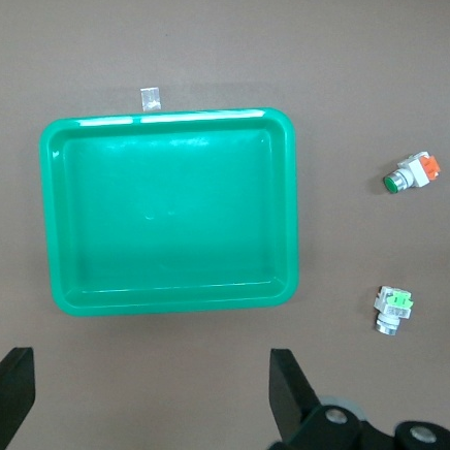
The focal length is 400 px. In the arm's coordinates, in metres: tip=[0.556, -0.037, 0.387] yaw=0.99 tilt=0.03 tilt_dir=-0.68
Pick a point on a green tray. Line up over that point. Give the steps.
Green tray: pixel (171, 206)
Spot straight below the gripper: (172, 218)
Error right in the picture ~ -0.001 m
Error up in the picture ~ 0.016 m
Picture right, in the arm's axes = (cos(yaw), sin(yaw)) = (cos(0.99), sin(0.99)) = (0.549, 0.836)
Picture up, in the arm's axes = (-sin(yaw), cos(yaw)) = (-0.836, 0.549)
Move = error right * picture right + error up * picture up = -0.001 * (0.549, 0.836) + 0.016 * (-0.836, 0.549) = (-0.014, 0.008) m
New position = tip + move = (0.556, -0.037) + (-0.014, 0.008) = (0.542, -0.029) m
Length of the move = sqrt((-0.014)**2 + 0.008**2) = 0.016 m
Lined up before moving (within 0.02 m)? 0.016 < 0.02, so yes
